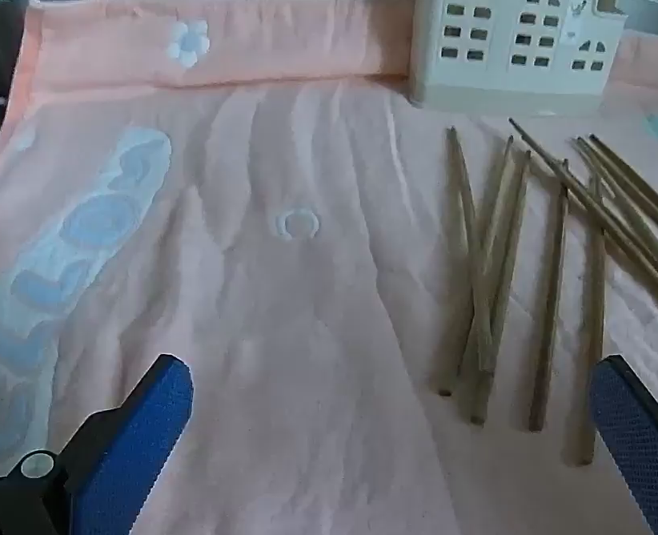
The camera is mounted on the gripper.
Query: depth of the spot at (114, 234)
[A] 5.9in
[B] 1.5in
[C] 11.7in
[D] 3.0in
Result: [C] 11.7in
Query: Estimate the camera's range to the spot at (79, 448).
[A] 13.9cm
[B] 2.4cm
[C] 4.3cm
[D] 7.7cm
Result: [D] 7.7cm
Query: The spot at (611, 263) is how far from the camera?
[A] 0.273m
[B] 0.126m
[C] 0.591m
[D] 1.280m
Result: [A] 0.273m
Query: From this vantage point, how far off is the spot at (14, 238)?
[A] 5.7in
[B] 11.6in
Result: [B] 11.6in
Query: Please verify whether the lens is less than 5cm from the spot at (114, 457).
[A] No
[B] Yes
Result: [A] No
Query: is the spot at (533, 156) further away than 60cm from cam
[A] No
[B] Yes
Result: [A] No
